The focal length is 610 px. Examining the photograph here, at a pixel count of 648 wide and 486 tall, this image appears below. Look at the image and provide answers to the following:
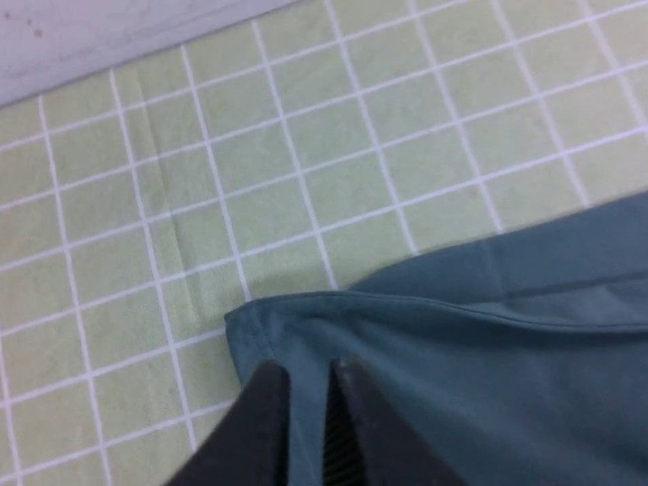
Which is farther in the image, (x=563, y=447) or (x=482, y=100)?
(x=482, y=100)

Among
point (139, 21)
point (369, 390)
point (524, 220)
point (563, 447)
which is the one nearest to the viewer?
point (369, 390)

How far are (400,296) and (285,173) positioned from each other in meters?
0.096

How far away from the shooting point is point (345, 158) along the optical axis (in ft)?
1.120

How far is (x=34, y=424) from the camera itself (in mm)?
310

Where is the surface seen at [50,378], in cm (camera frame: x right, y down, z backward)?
(-14.4, 7.2, -31.6)

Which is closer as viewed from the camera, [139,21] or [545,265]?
[545,265]

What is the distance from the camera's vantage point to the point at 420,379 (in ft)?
0.952

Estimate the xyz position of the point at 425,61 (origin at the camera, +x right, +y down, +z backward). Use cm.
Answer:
(5.8, -10.5, -35.7)

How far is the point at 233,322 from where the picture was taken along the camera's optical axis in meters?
0.313

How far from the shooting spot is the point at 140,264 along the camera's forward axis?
13.05 inches

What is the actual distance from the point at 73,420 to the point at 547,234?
0.853 feet

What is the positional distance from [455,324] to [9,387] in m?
0.234

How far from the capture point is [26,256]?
1.109 ft

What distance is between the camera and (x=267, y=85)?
36.0 centimetres

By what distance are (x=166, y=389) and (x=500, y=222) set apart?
0.194 meters

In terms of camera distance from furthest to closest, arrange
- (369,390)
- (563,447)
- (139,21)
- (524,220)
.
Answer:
(139,21)
(524,220)
(563,447)
(369,390)

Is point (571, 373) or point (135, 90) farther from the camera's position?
point (135, 90)

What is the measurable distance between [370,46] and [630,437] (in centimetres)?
24.4

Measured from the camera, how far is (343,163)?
341mm

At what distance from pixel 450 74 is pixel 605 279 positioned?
0.141 meters

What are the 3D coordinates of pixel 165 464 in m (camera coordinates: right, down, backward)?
(-0.079, 0.110, -0.299)

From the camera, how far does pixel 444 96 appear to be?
349 millimetres
